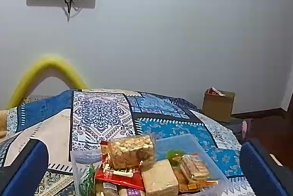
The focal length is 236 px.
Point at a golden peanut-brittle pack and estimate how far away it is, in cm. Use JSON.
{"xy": [130, 152], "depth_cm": 37.3}
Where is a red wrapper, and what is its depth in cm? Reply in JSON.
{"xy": [119, 175], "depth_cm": 37.2}
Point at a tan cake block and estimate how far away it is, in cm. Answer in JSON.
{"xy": [160, 180], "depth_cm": 36.5}
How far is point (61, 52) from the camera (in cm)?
136.2
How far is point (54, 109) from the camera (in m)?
0.65
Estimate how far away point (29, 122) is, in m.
0.66
